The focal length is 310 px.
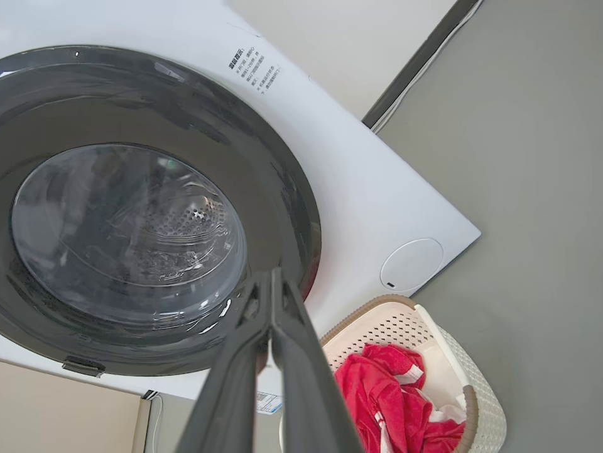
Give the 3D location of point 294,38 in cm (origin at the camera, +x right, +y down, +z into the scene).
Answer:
(-2.1, -48.8, 83.9)

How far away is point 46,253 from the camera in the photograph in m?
0.398

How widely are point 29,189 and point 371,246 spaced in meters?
0.479

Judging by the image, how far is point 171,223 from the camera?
0.452 m

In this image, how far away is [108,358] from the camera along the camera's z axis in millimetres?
477

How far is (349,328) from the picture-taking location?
49.6cm

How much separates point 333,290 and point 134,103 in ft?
1.311

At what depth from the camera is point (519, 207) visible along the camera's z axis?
0.529 meters

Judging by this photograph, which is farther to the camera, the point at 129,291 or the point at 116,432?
the point at 116,432

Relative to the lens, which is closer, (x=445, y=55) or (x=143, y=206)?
(x=143, y=206)

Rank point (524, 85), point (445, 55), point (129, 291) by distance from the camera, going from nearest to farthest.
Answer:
point (129, 291)
point (524, 85)
point (445, 55)

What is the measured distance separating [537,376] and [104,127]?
1.953 ft

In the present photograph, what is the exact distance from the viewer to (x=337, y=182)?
17.36 inches

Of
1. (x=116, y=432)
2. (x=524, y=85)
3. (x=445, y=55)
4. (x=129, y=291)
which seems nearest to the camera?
(x=129, y=291)

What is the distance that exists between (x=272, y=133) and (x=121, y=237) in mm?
281

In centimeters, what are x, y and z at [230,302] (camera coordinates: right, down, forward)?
(-11.4, 12.2, 47.9)

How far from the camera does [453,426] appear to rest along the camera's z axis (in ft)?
1.305

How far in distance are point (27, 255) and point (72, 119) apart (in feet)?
0.715

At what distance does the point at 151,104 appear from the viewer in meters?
0.313

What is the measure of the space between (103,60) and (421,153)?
67.6 cm

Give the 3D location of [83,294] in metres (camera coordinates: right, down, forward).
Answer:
(-0.346, 0.106, 0.449)

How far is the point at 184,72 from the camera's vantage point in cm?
31.0

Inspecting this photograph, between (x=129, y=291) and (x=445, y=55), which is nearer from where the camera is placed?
(x=129, y=291)
